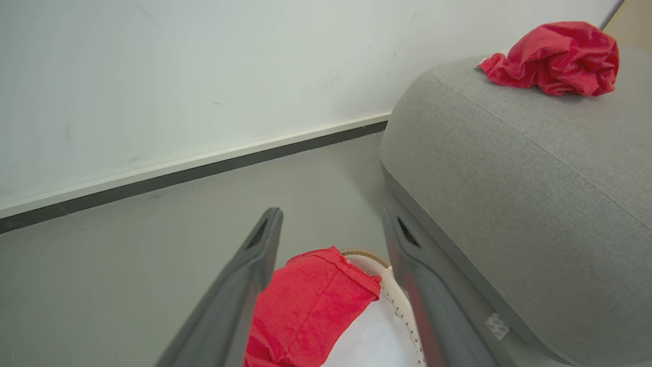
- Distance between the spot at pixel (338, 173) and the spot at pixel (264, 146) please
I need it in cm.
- roughly 21.9 cm
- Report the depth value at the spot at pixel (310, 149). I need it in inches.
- roughly 30.6 in
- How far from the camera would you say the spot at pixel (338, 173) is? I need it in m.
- roughly 0.723 m
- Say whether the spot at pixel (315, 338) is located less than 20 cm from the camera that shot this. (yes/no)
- no
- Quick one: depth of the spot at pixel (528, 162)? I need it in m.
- roughly 0.343 m
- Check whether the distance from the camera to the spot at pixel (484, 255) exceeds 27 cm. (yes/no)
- yes
